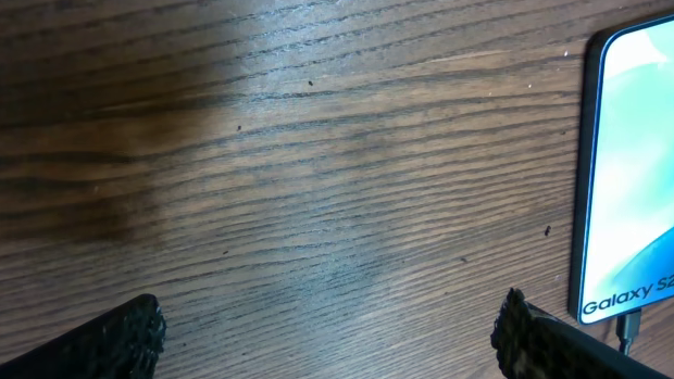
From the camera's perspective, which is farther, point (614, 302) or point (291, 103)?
point (614, 302)

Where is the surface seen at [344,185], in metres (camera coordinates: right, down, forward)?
(0.003, -0.002, 0.125)

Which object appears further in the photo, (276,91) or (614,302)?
(614,302)

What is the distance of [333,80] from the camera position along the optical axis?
111 millimetres

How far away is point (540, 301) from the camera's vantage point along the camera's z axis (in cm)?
18.9

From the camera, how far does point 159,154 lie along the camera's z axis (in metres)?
0.10

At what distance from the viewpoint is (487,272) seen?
0.548ft

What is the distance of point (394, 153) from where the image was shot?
128 mm

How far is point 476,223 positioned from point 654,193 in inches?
4.00

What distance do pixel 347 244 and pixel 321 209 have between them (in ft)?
0.06

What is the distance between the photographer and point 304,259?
13.1cm

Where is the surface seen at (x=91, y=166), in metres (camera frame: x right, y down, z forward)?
(-0.068, -0.006, 0.098)

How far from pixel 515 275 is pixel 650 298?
10.6cm

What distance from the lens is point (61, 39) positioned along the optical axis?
0.282 feet

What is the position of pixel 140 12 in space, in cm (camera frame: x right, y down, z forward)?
(-5.0, -4.5, 8.9)

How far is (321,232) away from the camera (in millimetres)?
129

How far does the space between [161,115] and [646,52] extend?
180 mm

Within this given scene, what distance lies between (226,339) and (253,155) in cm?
7.2

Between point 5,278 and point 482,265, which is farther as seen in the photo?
point 482,265

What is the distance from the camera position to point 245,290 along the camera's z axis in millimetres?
128

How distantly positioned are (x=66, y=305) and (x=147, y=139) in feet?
0.20

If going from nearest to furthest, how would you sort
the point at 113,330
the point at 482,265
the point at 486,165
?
the point at 113,330 < the point at 486,165 < the point at 482,265

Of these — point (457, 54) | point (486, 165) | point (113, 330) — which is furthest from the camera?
point (486, 165)
